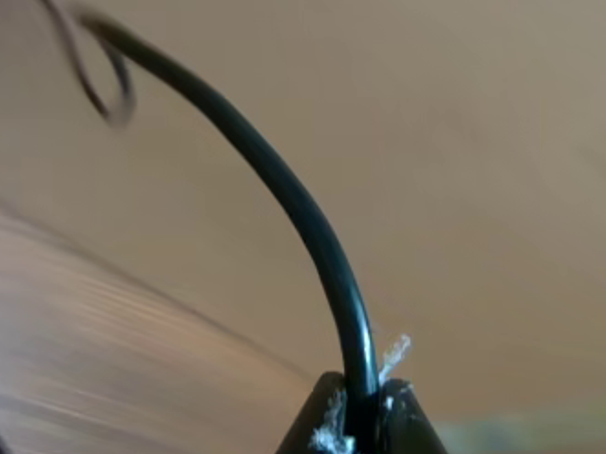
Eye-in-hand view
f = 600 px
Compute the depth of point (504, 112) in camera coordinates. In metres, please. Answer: 0.503
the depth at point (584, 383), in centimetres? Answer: 104.3
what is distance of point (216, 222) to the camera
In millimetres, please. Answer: 633
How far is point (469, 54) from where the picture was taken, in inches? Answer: 17.8
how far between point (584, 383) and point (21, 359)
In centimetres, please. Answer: 90.5
